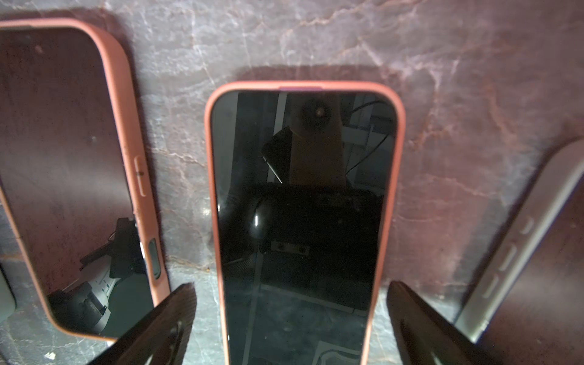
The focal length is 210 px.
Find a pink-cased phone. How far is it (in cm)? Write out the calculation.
Pixel: (303, 206)
Opposite edges: (212, 222), (390, 222)
Size in pixels = 390 - 212 = 178 px
True size ≈ 8.1 cm
Depth = focal length * true size / size in pixels = 210 * 8.1 / 178 = 9.6 cm
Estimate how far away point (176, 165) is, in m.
0.099
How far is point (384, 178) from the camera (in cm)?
8.3
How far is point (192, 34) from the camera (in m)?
0.084
